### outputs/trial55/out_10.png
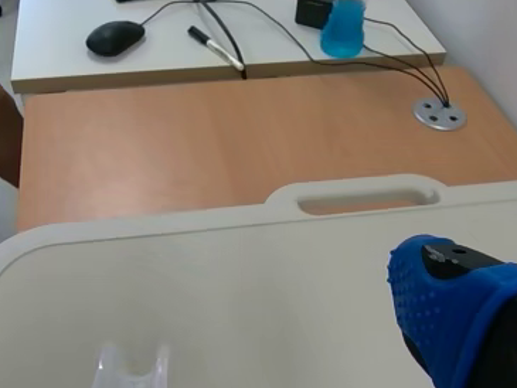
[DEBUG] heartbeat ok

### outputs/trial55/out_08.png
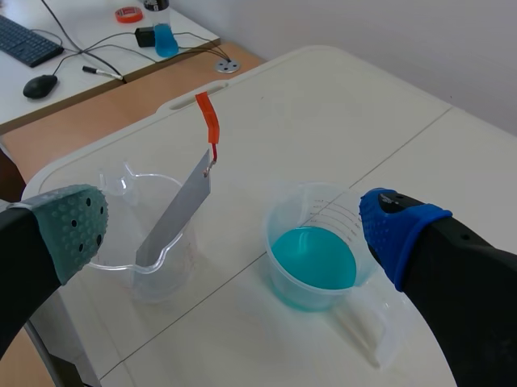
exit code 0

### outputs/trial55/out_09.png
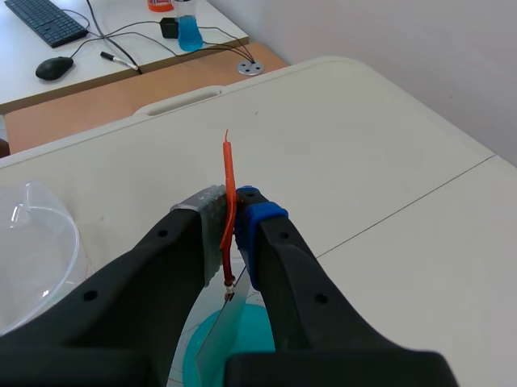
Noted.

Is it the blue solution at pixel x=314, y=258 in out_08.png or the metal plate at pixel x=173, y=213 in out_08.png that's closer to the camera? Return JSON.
{"result": "metal plate"}
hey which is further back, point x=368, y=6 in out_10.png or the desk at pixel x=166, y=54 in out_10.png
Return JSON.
{"result": "point x=368, y=6 in out_10.png"}
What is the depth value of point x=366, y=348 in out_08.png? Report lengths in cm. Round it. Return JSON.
{"result_cm": 26}
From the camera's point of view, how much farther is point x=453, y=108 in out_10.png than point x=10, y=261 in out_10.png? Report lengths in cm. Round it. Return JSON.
{"result_cm": 53}
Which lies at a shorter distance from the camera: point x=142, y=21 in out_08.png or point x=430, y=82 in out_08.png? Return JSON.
{"result": "point x=430, y=82 in out_08.png"}
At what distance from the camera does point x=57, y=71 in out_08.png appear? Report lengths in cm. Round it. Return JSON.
{"result_cm": 89}
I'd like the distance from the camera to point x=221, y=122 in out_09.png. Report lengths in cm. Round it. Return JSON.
{"result_cm": 38}
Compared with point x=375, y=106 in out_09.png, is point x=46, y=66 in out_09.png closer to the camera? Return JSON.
{"result": false}
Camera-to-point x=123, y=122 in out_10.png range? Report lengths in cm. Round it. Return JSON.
{"result_cm": 77}
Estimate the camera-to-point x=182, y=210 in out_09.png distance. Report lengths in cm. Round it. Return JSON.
{"result_cm": 10}
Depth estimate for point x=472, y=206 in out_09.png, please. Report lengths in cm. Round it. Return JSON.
{"result_cm": 31}
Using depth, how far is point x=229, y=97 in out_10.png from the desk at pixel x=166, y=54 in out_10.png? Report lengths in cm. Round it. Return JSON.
{"result_cm": 13}
